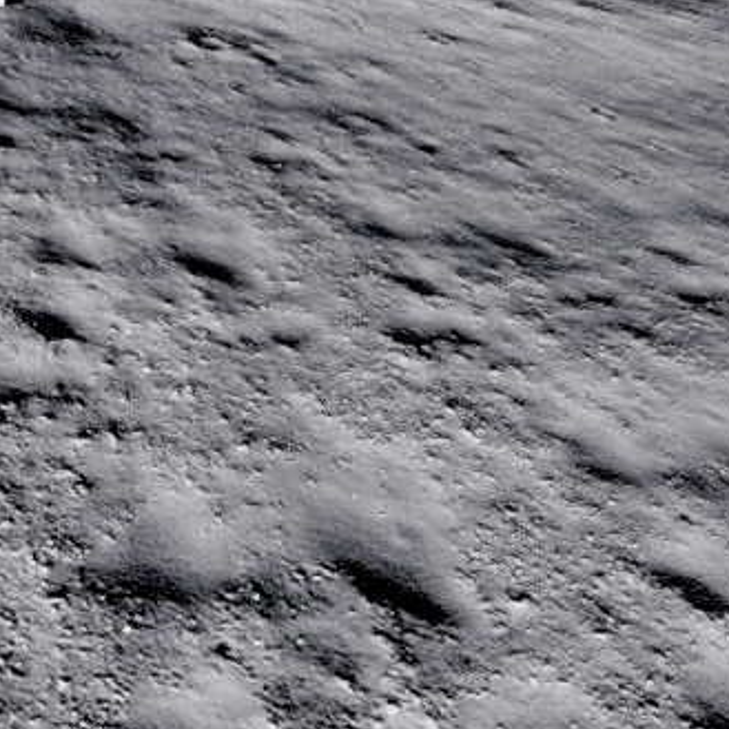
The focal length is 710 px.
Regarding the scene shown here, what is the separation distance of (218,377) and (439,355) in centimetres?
235

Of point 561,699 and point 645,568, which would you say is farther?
point 645,568

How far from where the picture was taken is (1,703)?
3752 millimetres

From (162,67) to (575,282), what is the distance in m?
7.94

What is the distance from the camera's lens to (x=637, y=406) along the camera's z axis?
24.8 feet

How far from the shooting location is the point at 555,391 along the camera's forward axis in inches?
293

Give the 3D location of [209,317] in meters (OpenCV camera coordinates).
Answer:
(-1.59, -0.47, 7.02)

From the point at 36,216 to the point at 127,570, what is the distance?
16.0 feet

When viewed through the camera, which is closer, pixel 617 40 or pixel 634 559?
pixel 634 559

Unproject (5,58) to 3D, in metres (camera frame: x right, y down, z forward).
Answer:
(-5.96, -5.08, 11.04)

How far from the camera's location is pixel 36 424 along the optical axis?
5382 millimetres

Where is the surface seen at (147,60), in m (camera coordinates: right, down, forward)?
(-3.91, -5.40, 12.28)

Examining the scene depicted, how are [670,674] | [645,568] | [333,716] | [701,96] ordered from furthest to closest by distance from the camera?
1. [701,96]
2. [645,568]
3. [670,674]
4. [333,716]

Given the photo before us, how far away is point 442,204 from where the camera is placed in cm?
1021

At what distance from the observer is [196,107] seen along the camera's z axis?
11.1 m

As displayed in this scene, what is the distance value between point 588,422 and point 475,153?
6.17 m

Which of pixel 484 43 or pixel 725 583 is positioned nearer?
pixel 725 583

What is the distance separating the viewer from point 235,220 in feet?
28.3

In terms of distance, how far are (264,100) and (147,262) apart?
5545mm

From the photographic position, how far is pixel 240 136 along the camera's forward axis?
1059 cm

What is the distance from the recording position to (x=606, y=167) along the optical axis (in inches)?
496

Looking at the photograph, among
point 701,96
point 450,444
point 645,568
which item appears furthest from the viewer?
point 701,96

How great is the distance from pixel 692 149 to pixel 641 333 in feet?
23.2
